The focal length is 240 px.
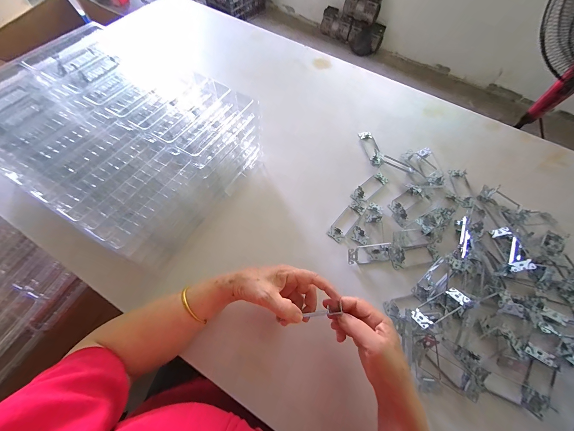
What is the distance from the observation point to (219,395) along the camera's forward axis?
0.461 metres

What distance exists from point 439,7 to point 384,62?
1.709 ft

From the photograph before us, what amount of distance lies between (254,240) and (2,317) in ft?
2.245

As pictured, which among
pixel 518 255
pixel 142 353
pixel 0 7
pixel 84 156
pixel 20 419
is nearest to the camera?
pixel 20 419

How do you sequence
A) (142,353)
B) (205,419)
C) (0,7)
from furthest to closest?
(0,7) > (142,353) > (205,419)

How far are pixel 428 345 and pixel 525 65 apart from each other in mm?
2389

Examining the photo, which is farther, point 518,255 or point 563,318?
point 518,255

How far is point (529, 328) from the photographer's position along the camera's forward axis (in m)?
0.442

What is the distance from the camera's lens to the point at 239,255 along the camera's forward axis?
19.14 inches

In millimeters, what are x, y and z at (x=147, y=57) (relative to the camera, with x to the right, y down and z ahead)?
(-397, -450, 693)

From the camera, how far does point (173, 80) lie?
2.172ft

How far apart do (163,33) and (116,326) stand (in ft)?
2.854

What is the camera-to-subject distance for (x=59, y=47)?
50.4 cm

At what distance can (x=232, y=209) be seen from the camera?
1.672 ft

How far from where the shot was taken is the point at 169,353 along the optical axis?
0.382 m

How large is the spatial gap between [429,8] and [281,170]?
2444 mm

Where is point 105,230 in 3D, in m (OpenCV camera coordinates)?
(-0.258, 0.022, 0.347)

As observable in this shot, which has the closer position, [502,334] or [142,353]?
[142,353]

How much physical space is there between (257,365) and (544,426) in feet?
1.554

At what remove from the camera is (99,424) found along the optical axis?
24.0cm

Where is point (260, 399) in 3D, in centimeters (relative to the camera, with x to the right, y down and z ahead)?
(-4.2, 29.8, 39.3)

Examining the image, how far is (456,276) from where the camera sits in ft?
1.576

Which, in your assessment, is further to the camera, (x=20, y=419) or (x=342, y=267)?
(x=342, y=267)
